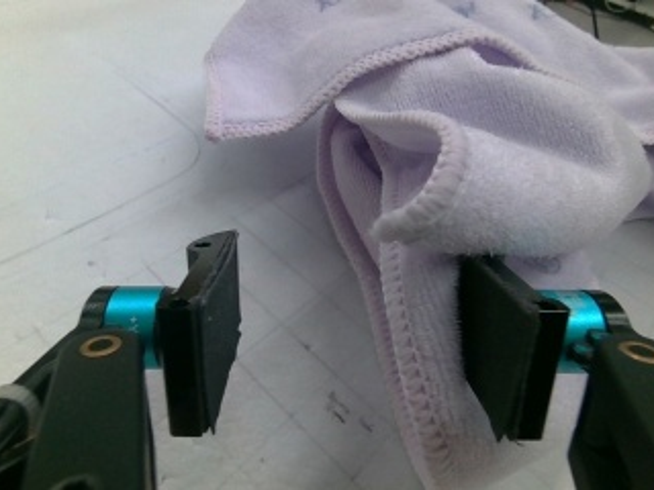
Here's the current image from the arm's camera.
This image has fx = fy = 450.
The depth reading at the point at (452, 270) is 0.093 meters.
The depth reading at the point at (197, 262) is 0.084 meters.
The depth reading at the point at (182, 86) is 0.237 meters.
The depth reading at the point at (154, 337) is 0.076 meters.
